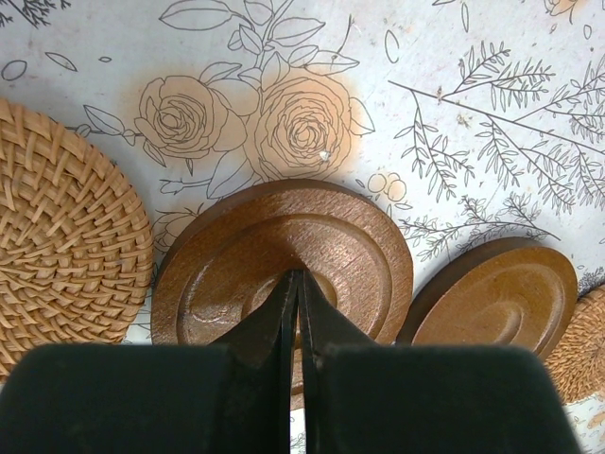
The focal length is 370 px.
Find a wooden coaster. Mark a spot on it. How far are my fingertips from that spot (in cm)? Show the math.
Where the fingertips would meet: pixel (295, 278), depth ≈ 14.9 cm
Wooden coaster: pixel (276, 227), depth ≈ 13.2 cm
Forward = object depth − fingertip depth = 13.2 − 14.9 = -1.7 cm
Right of the fingertips ≈ -0.7 cm
Down from the fingertips ≈ -2.0 cm
Total distance = √(forward² + right² + down²) = √((-1.7)² + (-0.7)² + (-2.0)²) = 2.7 cm
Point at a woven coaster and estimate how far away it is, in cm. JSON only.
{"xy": [77, 241], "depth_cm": 11.6}
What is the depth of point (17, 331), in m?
0.123
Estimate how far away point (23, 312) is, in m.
0.120
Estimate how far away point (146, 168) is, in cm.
12.0
